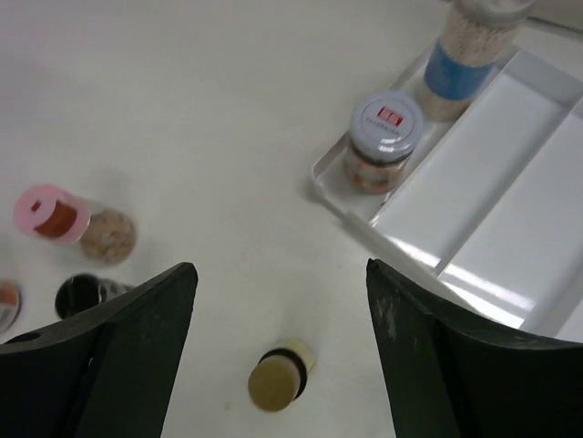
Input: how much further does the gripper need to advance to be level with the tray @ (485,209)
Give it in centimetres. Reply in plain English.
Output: The tray is 16.4 cm ahead.
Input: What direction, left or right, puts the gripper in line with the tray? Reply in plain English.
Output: I'm going with right.
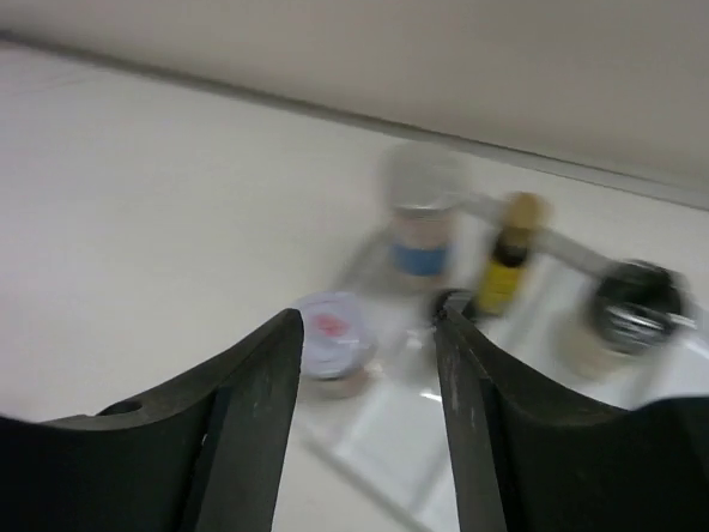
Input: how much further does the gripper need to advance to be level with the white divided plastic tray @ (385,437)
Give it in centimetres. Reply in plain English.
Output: The white divided plastic tray is 5.2 cm ahead.
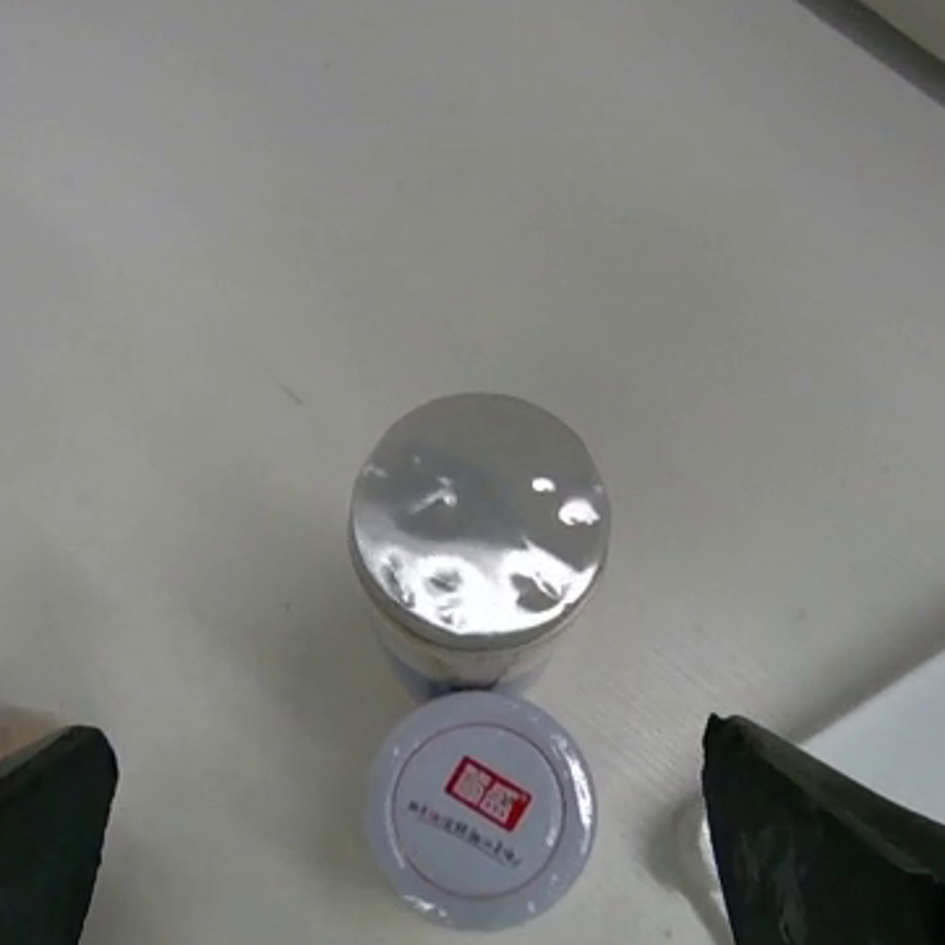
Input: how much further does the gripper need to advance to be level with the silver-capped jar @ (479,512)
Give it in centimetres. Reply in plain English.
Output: The silver-capped jar @ (479,512) is 7.9 cm ahead.
